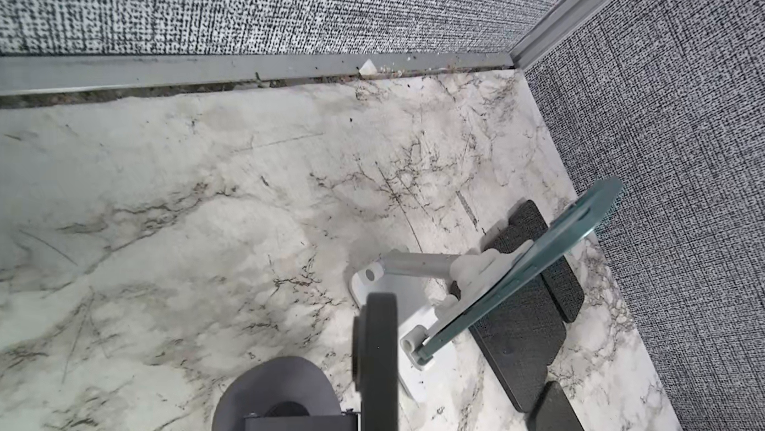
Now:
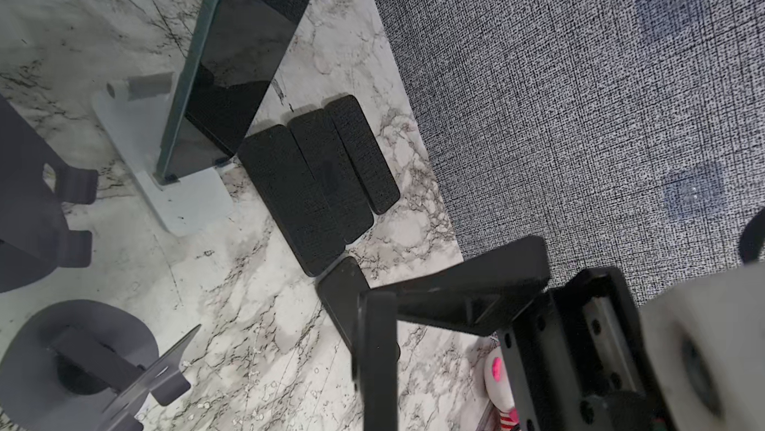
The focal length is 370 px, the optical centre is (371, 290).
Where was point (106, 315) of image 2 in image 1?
out of view
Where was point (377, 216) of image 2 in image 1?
[567, 326]
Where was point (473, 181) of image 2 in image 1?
[648, 259]
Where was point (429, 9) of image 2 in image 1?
[588, 90]
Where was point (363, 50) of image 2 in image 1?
[530, 148]
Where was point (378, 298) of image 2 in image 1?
moved
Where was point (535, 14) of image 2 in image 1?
[736, 80]
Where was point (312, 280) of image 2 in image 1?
[523, 416]
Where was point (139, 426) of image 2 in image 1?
out of view
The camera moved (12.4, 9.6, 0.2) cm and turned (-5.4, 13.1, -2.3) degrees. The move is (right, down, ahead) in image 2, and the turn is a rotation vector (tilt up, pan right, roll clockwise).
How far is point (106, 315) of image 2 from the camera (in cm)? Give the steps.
In image 1: out of view, so can't triangulate
Depth by eye ≈ 25.9 cm
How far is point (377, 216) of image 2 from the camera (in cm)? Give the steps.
In image 1: (567, 326)
Lens distortion: small
With the camera's turn undone = (567, 326) rotated by (5.4, -13.1, 2.3) degrees = (467, 295)
Disparity in x = 467 − 377 = 90 px
Pixels from centre = 467 − 371 = 96 px
Depth = (focal length × move right − pixels from centre × move ahead) / disparity = (370 × 12.4 − 96 × 0.2) / 90 = (4588 − 19.2) / 90 = 4568.8 / 90 = 50.8 cm
